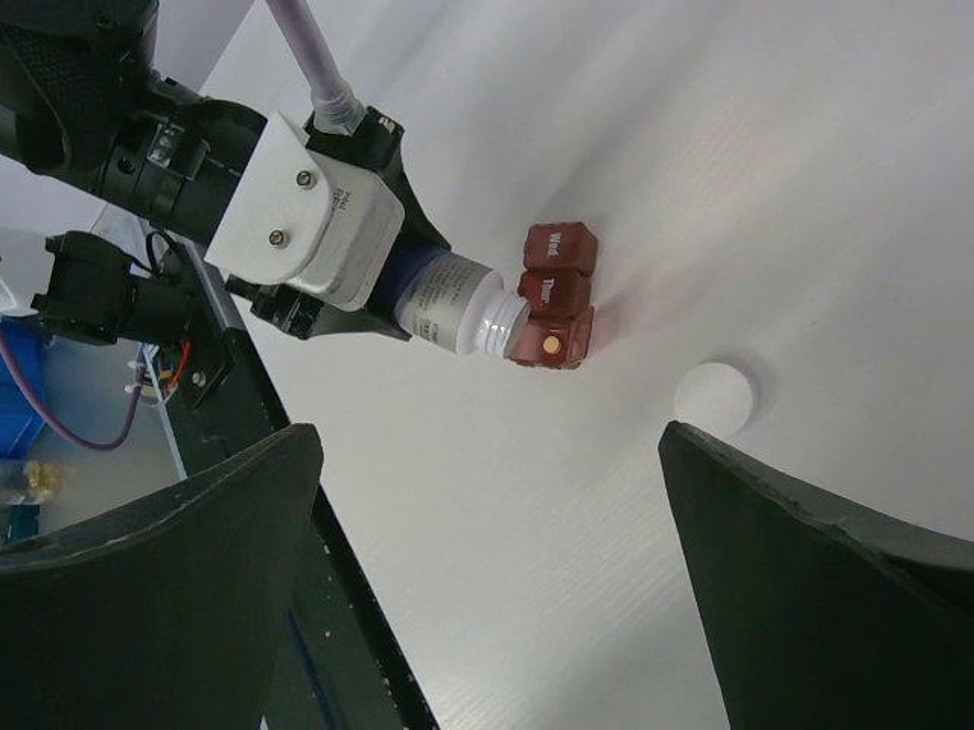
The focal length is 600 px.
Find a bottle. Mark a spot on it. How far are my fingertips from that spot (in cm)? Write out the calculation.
Where the fingertips would meet: at (488, 435), depth ≈ 14.9 cm
Bottle: at (445, 297), depth ≈ 30.8 cm
Ahead = object depth − fingertip depth = 30.8 − 14.9 = 15.9 cm
Right of the fingertips ≈ -2.4 cm
Down from the fingertips ≈ -5.4 cm
Distance = √(ahead² + right² + down²) = √(15.9² + (-2.4)² + (-5.4)²) = 17.0 cm
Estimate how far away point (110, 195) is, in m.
0.225
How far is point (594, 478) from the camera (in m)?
0.334
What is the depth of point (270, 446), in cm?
12.5
